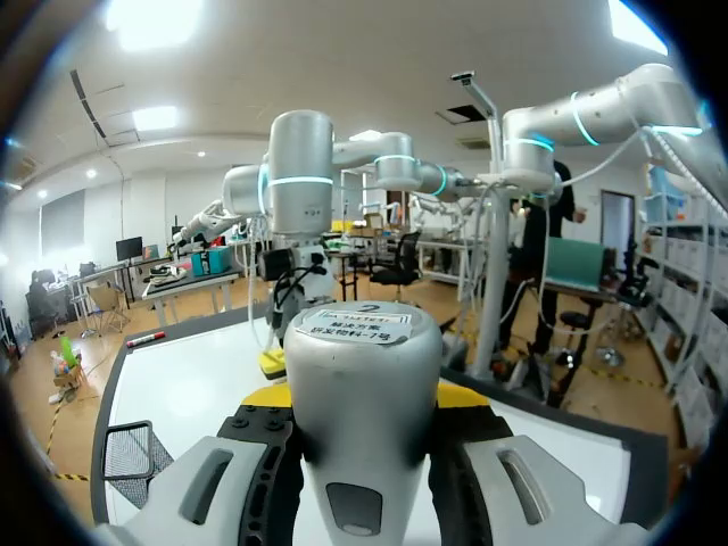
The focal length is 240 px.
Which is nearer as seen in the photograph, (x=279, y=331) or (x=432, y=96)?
(x=279, y=331)

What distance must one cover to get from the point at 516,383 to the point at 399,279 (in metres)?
1.716

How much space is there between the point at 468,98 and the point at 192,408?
342.2 cm

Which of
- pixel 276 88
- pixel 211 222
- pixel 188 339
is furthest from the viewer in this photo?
pixel 276 88

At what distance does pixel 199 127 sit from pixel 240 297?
266.2 cm

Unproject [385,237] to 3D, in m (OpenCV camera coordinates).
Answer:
(0.279, -0.832, 4.443)

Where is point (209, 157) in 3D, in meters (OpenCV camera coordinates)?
(-3.026, -2.350, 3.360)

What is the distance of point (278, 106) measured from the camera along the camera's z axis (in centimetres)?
234.7

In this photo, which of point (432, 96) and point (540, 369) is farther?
point (432, 96)

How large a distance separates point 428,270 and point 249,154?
13.172ft

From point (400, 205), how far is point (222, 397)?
18.518 feet

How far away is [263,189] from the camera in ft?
1.222

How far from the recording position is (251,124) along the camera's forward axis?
2.714 meters

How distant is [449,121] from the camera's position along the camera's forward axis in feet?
9.463

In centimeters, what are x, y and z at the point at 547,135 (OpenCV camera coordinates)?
(37.3, -30.6, 33.1)

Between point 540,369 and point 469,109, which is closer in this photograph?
point 540,369

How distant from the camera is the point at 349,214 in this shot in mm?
5184

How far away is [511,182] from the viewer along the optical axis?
446 millimetres

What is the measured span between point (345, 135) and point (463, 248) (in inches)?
110.46

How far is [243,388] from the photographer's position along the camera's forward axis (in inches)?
14.06

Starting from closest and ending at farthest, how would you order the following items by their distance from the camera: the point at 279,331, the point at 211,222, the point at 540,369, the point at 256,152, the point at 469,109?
the point at 279,331 → the point at 540,369 → the point at 211,222 → the point at 469,109 → the point at 256,152

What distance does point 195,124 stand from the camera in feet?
7.048

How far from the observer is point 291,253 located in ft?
1.083
